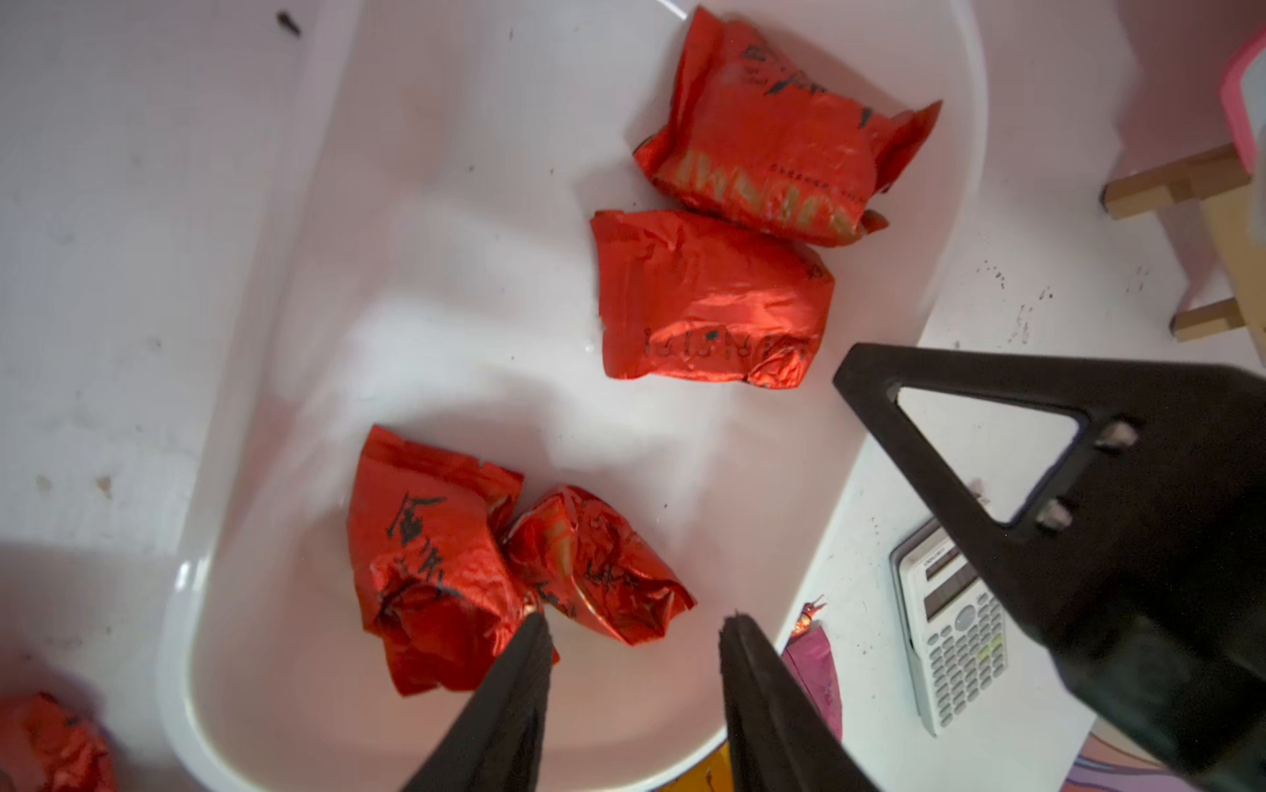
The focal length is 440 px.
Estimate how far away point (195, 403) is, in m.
0.128
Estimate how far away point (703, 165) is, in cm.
13.9
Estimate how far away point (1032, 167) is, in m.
0.236
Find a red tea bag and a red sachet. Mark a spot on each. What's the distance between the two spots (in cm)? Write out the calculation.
Red tea bag: pixel (573, 548), depth ≈ 14.7 cm
Red sachet: pixel (714, 295), depth ≈ 14.4 cm
Difference in the image plane ≈ 9.0 cm
Depth difference = 14.7 − 14.4 = 0.3 cm
Total distance = √(difference in the image plane² + depth difference²) = √(9.0² + 0.3²) = 9.0 cm
